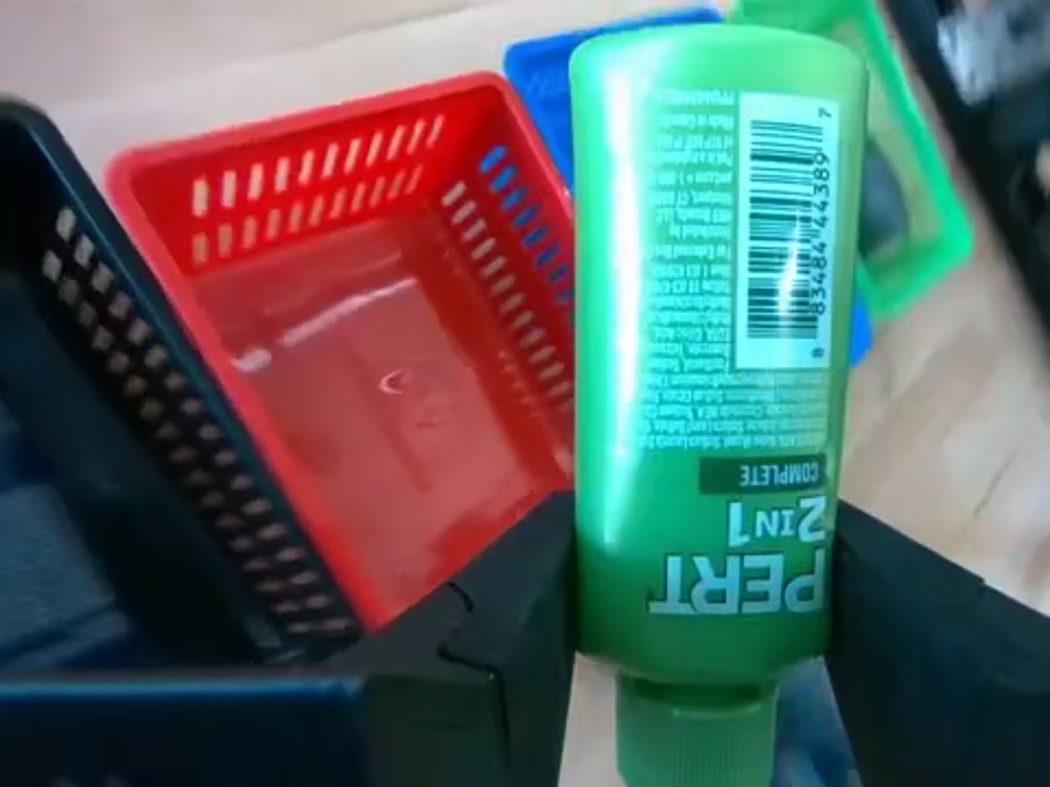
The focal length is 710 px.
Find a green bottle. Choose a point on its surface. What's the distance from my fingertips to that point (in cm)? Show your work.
Where the fingertips would meet: at (692, 524), depth ≈ 11.0 cm
Green bottle: at (714, 353), depth ≈ 7.6 cm
Forward = object depth − fingertip depth = 7.6 − 11.0 = -3.4 cm
Right of the fingertips ≈ -0.1 cm
Down from the fingertips ≈ -2.4 cm
Total distance = √(forward² + right² + down²) = √((-3.4)² + (-0.1)² + (-2.4)²) = 4.2 cm
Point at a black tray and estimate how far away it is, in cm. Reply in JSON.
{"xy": [53, 394], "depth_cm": 16.9}
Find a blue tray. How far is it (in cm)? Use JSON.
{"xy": [543, 79], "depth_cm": 22.7}
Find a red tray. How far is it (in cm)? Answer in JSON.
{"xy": [348, 329], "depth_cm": 22.7}
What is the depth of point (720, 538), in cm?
7.9
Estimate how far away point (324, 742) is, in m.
0.035
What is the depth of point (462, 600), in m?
0.071
